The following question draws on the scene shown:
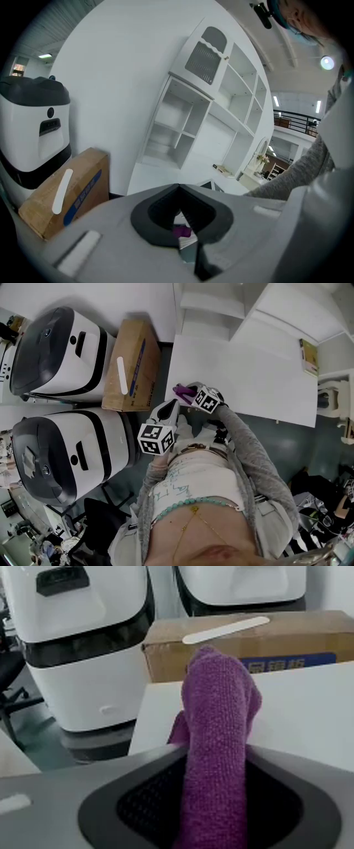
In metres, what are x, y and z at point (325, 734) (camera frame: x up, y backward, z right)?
(-0.025, -0.119, 0.103)

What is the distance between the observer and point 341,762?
4.05 inches

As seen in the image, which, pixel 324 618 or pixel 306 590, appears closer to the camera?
pixel 324 618

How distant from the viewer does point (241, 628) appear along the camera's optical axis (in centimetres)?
42.1

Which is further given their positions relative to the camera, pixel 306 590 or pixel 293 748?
pixel 306 590

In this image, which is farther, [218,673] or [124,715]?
[124,715]

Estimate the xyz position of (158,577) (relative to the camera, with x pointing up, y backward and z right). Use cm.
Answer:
(86.5, -115.3, -16.3)

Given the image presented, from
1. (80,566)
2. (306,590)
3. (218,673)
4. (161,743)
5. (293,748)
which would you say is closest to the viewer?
(218,673)

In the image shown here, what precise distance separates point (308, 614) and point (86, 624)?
2.266ft

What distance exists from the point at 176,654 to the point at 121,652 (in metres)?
0.313

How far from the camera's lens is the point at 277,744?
0.125 m

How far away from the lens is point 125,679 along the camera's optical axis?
0.751 metres

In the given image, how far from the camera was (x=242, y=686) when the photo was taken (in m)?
0.096

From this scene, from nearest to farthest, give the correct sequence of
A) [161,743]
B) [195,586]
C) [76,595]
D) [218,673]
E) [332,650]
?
[218,673]
[161,743]
[332,650]
[76,595]
[195,586]

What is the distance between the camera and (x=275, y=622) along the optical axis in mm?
422

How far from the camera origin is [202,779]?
8.2 centimetres

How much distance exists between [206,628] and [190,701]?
0.399m

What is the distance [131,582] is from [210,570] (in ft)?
0.884

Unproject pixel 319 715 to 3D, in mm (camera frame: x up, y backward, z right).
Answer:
(-12, -130, 107)

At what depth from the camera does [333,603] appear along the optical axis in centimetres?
54.8

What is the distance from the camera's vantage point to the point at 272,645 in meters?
0.397

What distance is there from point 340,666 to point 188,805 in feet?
0.636

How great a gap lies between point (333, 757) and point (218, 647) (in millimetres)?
356
